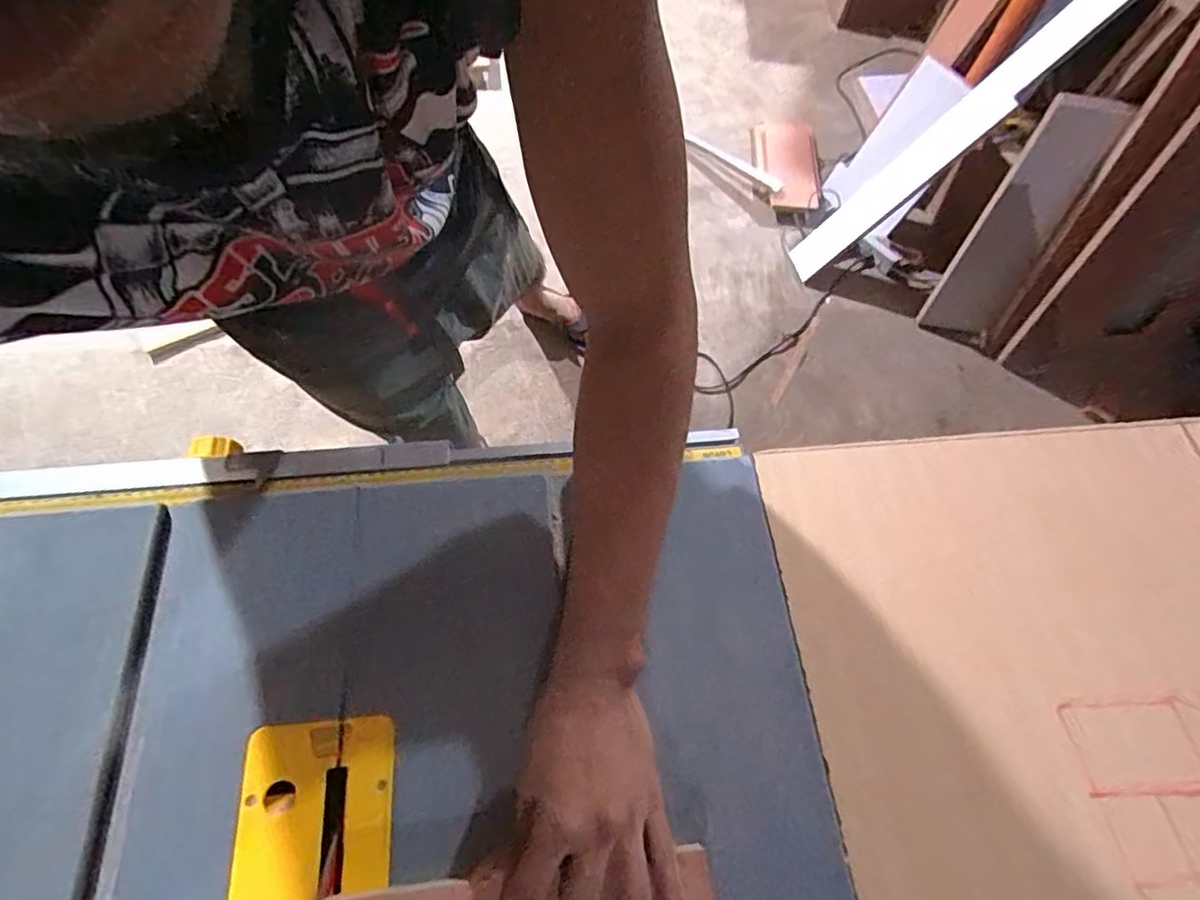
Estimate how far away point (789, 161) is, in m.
1.64
